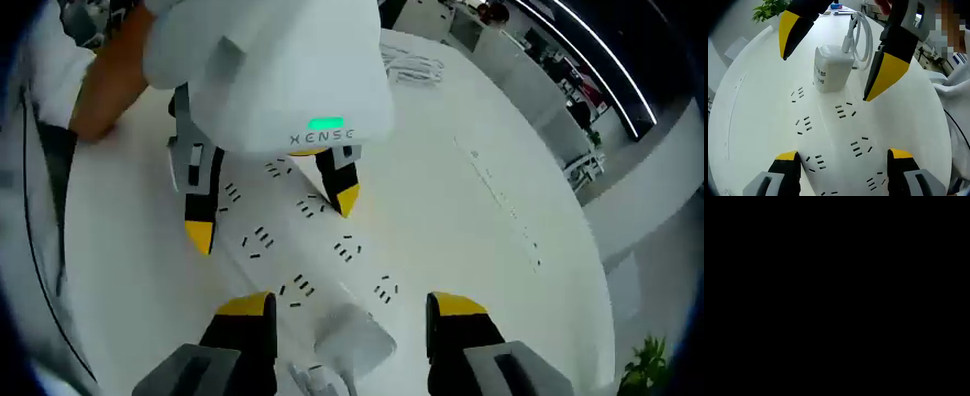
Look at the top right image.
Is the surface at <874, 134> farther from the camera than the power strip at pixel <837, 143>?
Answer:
yes
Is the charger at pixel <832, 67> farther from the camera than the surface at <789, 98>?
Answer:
no
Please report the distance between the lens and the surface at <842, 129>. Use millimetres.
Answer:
107 millimetres
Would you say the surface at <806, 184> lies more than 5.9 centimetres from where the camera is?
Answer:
yes
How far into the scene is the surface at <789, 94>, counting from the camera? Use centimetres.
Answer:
16.1 centimetres
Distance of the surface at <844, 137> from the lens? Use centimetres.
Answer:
10.2 centimetres
